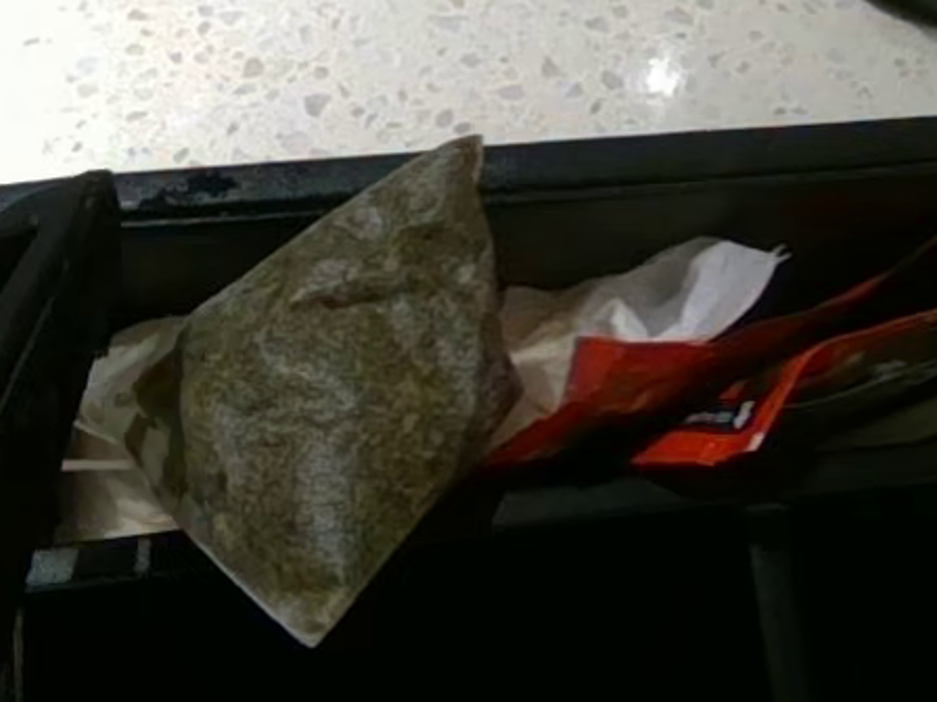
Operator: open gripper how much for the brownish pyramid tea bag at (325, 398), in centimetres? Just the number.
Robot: 3.0
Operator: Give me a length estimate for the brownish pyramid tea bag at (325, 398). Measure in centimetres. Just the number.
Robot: 4.2
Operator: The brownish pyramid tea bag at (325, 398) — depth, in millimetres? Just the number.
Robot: 127
